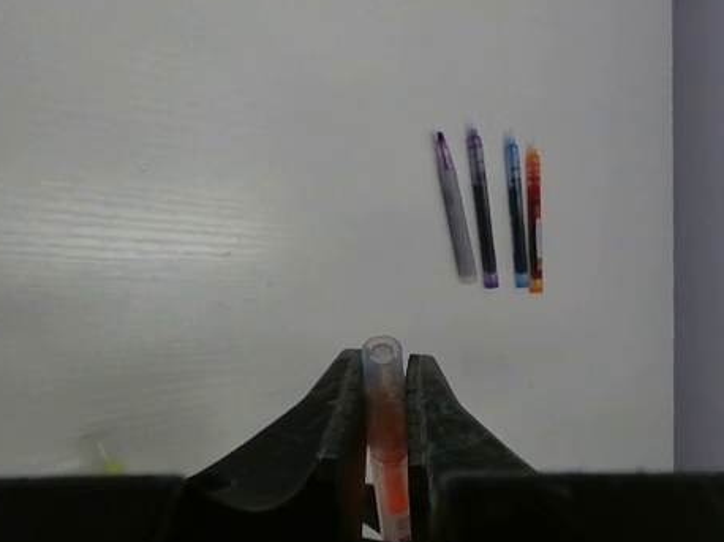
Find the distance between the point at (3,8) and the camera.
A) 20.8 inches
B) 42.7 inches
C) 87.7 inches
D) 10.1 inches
D
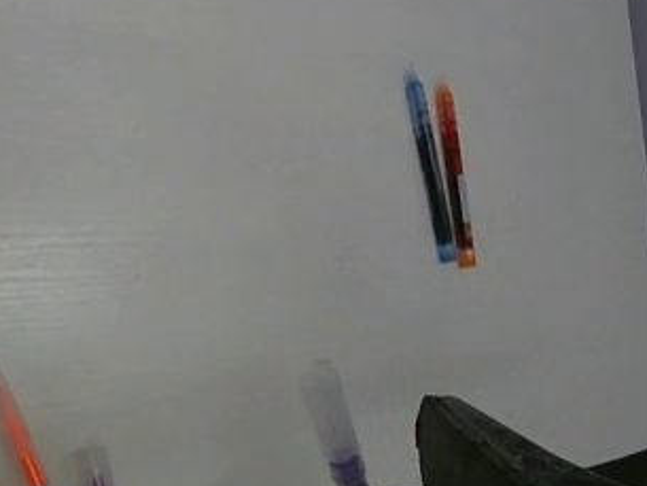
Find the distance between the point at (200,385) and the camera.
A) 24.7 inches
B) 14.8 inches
B
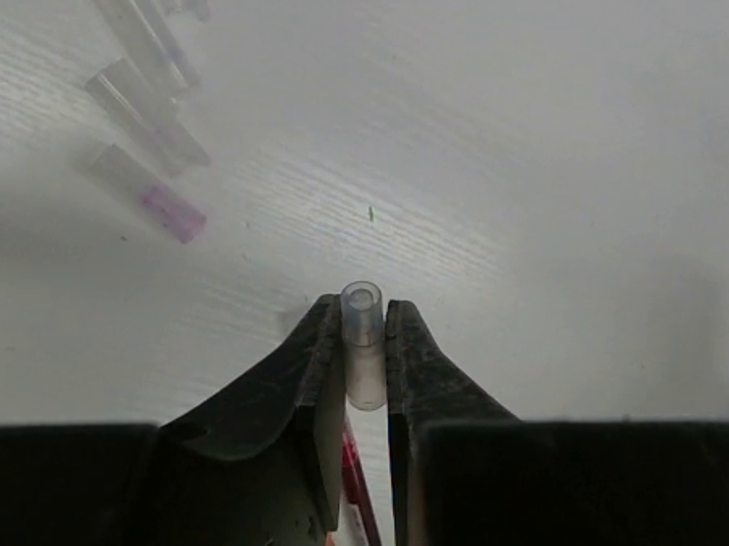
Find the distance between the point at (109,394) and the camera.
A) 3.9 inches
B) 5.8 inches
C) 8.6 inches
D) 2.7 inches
C
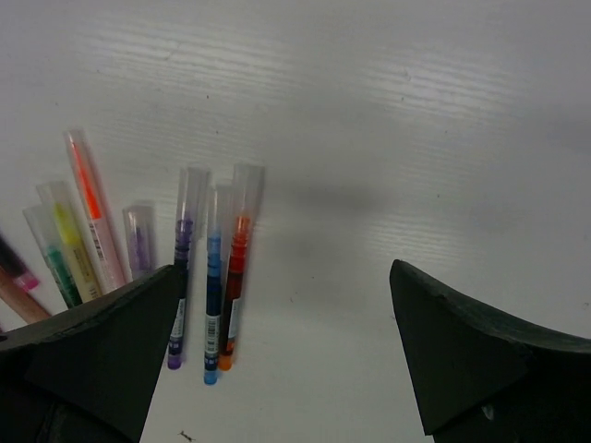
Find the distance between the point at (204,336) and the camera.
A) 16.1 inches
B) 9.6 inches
B
